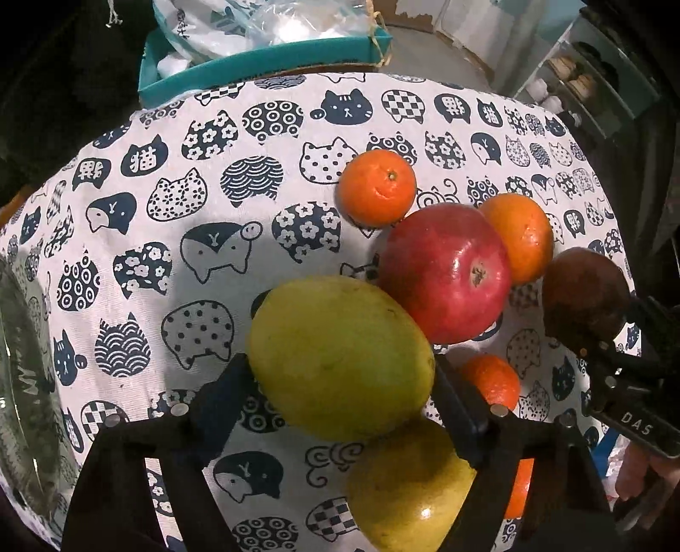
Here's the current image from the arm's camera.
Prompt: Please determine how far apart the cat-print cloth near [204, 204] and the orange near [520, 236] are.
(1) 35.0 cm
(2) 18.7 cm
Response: 2

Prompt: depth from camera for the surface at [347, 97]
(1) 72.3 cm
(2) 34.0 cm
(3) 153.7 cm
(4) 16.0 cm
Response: 4

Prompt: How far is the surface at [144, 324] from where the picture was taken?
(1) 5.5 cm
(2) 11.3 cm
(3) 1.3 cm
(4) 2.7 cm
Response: 2

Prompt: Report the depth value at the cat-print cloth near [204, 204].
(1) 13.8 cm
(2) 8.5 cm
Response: 1

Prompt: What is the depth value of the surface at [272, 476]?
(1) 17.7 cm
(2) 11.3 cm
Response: 2

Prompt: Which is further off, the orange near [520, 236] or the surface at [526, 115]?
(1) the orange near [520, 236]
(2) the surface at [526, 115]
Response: 2

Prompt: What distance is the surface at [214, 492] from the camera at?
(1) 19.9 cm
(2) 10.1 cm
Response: 2

